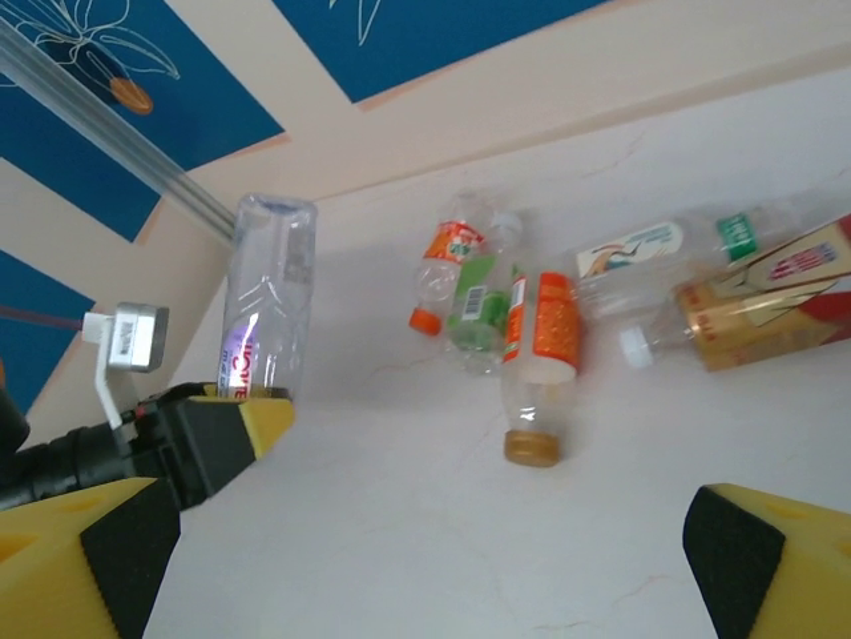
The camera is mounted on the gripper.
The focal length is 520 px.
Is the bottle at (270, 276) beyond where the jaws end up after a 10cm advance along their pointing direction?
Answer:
yes
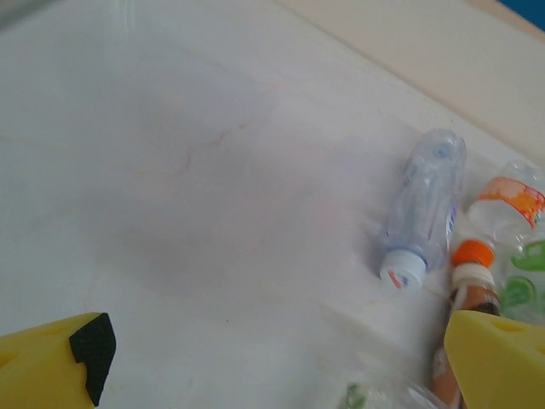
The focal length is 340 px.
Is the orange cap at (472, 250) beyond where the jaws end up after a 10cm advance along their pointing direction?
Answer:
yes
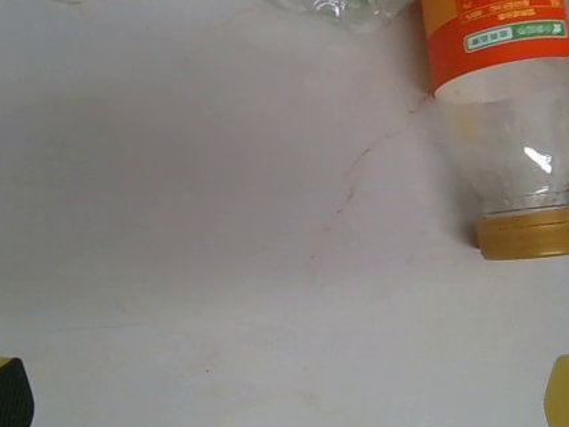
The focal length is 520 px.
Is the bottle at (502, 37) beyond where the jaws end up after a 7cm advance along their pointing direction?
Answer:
yes
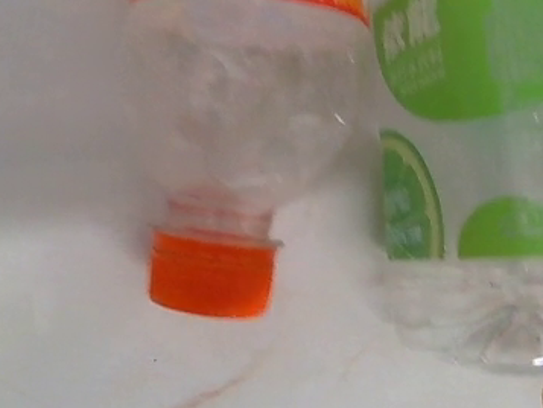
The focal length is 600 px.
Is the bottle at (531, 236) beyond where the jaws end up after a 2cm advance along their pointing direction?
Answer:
yes
